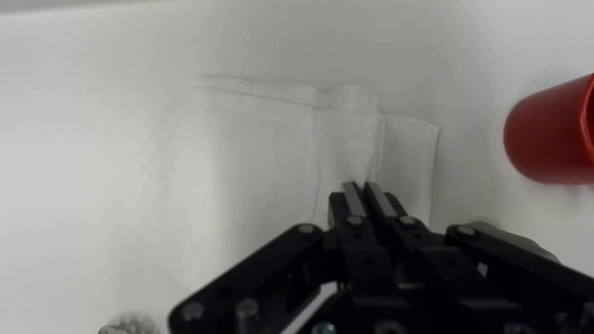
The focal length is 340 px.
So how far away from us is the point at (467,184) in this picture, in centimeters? 29.9 cm or so.
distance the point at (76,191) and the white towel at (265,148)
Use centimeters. About 15.8 cm apart.
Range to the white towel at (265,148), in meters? Estimated at 0.280 m.
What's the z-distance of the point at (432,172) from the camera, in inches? Maybe 11.6 in.
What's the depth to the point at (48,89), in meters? That's 0.277 m.
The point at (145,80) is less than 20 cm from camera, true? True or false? False.
